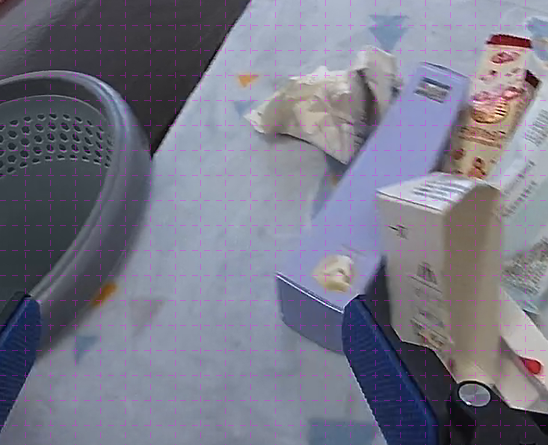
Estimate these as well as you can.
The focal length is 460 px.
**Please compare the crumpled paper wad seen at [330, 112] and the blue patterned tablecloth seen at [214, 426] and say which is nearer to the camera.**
The blue patterned tablecloth.

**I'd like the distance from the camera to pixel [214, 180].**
About 25.5cm.

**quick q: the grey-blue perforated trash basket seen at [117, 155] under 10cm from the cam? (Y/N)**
N.

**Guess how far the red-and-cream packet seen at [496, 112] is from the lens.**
21.9cm.

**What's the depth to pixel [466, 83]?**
22.1cm, roughly.

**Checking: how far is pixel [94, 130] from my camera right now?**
Estimated at 33.1cm.

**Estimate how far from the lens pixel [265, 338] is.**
I'd estimate 20.0cm.

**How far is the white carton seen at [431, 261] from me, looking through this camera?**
13.9cm, roughly.

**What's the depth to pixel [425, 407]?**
Its depth is about 7.8cm.

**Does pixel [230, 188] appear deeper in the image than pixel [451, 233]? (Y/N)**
Y.

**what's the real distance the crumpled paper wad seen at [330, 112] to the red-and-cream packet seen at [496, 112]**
About 9.1cm.

